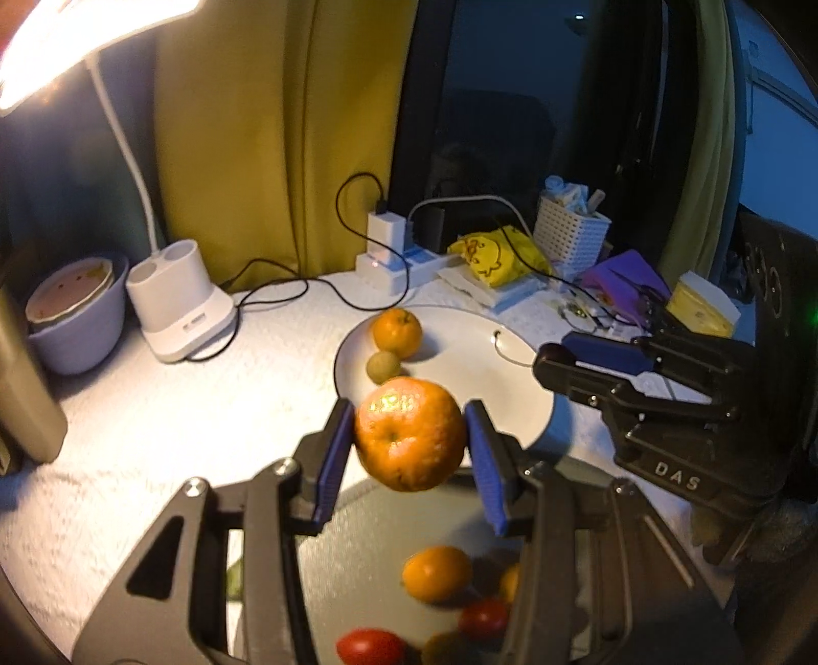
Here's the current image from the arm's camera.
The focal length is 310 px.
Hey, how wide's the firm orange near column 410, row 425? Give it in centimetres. 4.0 cm
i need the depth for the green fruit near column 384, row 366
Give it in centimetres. 24.0 cm
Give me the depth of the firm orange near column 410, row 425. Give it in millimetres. 101 mm
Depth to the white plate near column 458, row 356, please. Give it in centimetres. 28.7 cm
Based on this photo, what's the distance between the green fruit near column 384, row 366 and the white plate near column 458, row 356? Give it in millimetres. 80 mm
